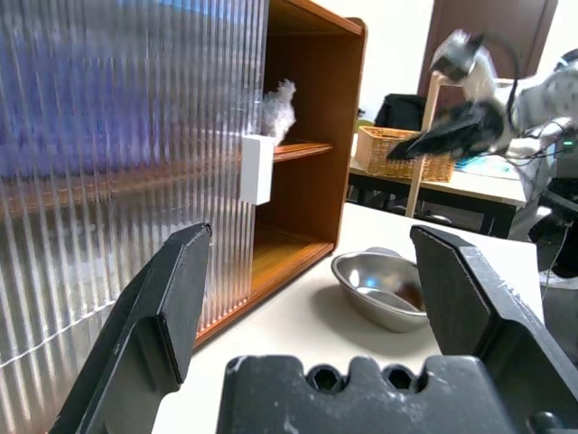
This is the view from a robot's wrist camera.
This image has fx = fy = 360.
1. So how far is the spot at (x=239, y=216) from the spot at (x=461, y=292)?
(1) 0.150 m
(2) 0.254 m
2
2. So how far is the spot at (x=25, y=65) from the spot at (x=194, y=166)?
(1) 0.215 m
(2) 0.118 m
2
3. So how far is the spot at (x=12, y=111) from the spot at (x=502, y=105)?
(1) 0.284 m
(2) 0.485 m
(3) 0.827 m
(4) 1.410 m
2
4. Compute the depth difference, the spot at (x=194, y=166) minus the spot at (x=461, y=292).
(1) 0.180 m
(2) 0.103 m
1
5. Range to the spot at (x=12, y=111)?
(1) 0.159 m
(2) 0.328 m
1
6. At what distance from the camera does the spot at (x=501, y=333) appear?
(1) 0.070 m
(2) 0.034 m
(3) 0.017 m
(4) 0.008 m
1
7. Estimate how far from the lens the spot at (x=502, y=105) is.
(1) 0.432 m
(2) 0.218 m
1
